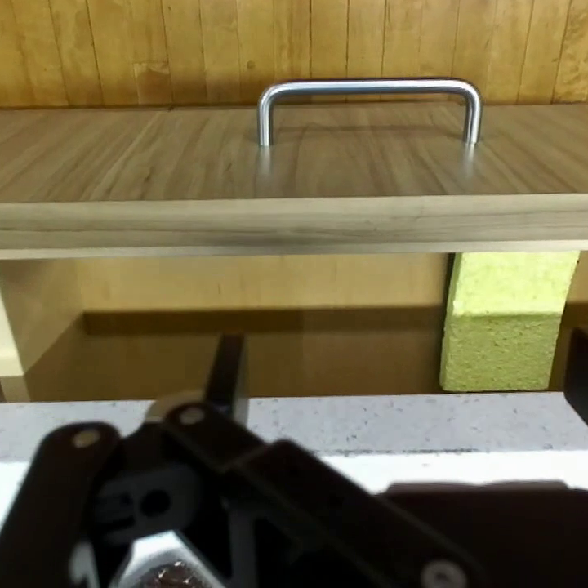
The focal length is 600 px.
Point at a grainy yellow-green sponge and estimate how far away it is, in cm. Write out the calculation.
Pixel: (509, 287)
Opposite edges: (447, 316), (559, 324)
Apparent size = sqrt((559 - 447)^2 + (324 - 316)^2) = 112 px
True size ≈ 7.0 cm
Depth = focal length * true size / apparent size = 600 * 7.0 / 112 = 37.5 cm
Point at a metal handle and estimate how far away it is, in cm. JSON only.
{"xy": [469, 88], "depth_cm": 28.1}
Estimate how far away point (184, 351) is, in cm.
39.1
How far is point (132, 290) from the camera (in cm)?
37.0
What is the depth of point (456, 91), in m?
0.28
